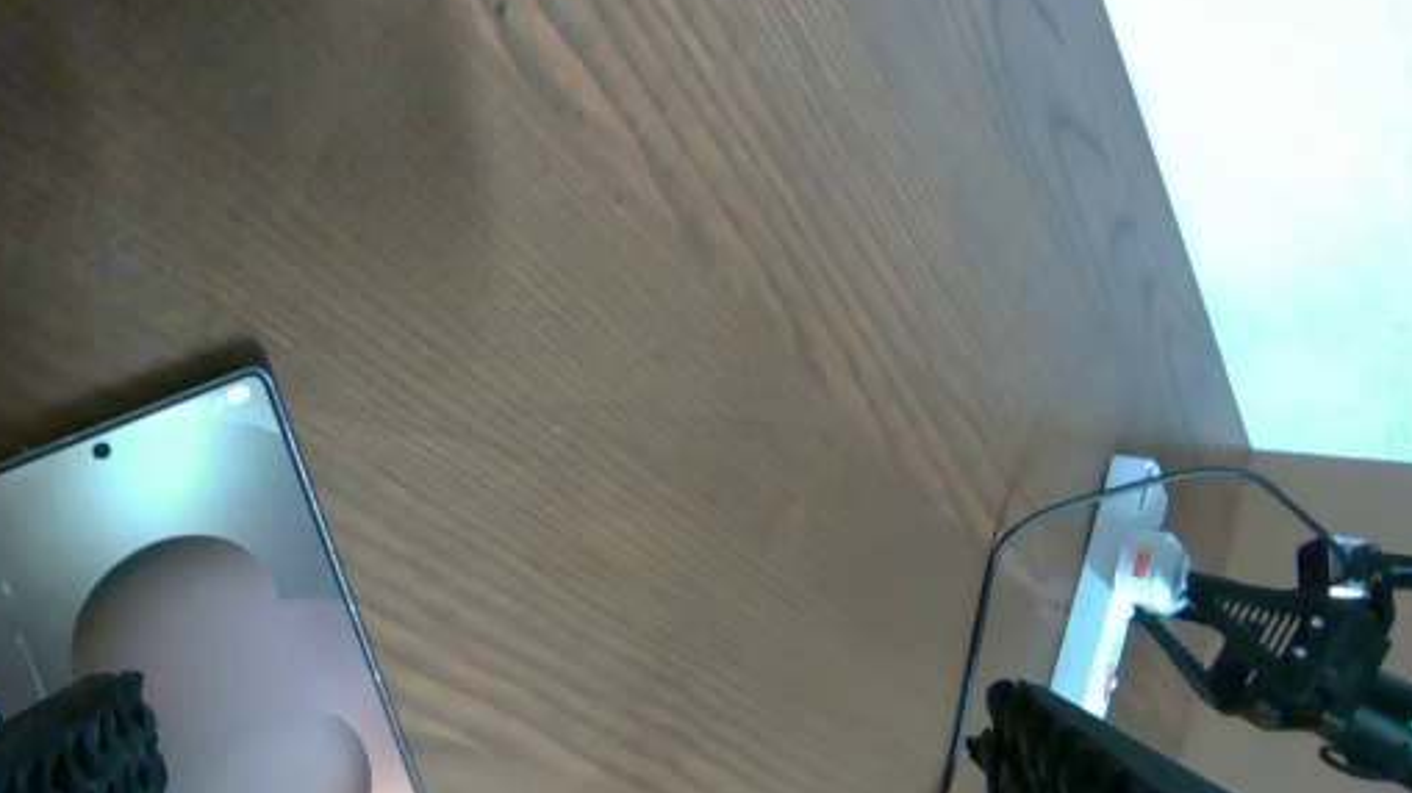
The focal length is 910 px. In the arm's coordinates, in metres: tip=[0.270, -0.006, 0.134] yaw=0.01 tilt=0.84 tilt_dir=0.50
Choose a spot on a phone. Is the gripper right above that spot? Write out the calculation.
Phone: at (128, 553)
Going straight down, the gripper lands at: (142, 524)
Error right in the picture ≈ -0.003 m
Error up in the picture ≈ -0.006 m
Picture right, in the arm's axes = (cos(yaw), sin(yaw)) = (cos(0.01), sin(0.01)) = (1.000, 0.010)
Picture up, in the arm's axes = (-sin(yaw), cos(yaw)) = (-0.010, 1.000)
Move = error right * picture right + error up * picture up = -0.003 * (1.000, 0.010) + (-0.006) * (-0.010, 1.000) = (-0.003, -0.006) m
Goal = tip + move = (0.270, -0.006) + (-0.003, -0.006) = (0.267, -0.012) m
Distance to move = sqrt((-0.003)^2 + (-0.006)^2) = 0.007 m
Lined up (within 0.02 m)? 0.007 < 0.02, so yes
